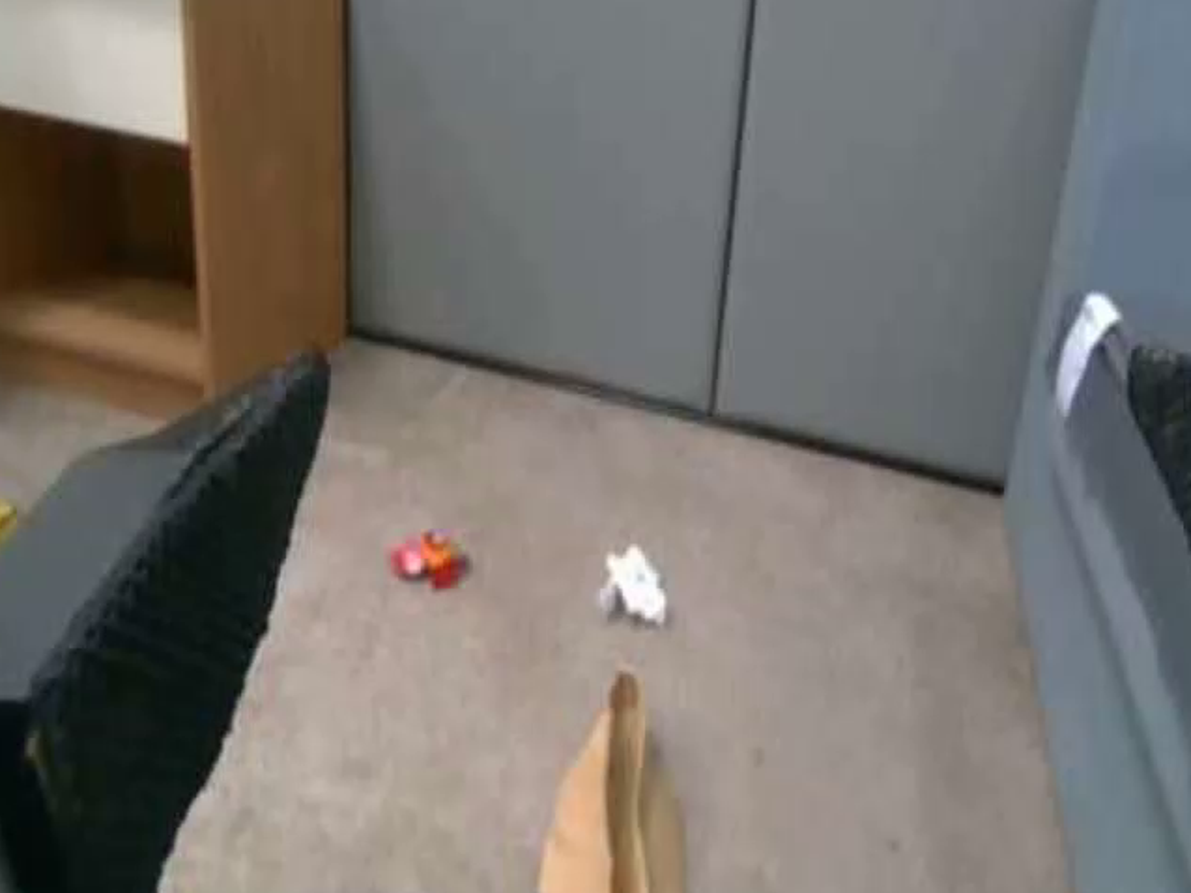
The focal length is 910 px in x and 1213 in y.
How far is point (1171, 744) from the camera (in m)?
0.53
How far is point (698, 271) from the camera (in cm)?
122.1
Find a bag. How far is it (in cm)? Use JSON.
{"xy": [616, 841], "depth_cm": 64.3}
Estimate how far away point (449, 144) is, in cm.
125.9
